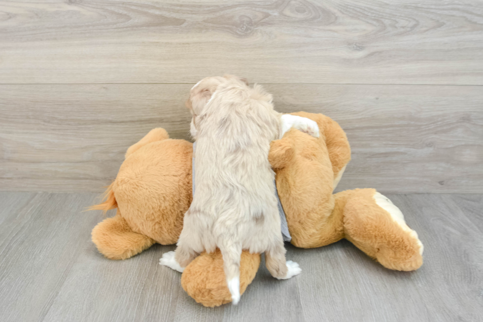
Please determine how far apart the teddy bear at (297, 191) and the fluffy puppy at (234, 178) are. No need to be exact. Tell me briefly.
Answer: roughly 0.09 meters
Grasp planning: width of the teddy bear at (297, 191)? No need to be exact. Tell me briefly.
Answer: Around 0.22 meters across.
Quick one: depth of the fluffy puppy at (234, 178)? No need to be exact. Tell me briefly.
Answer: It's about 0.47 meters away.
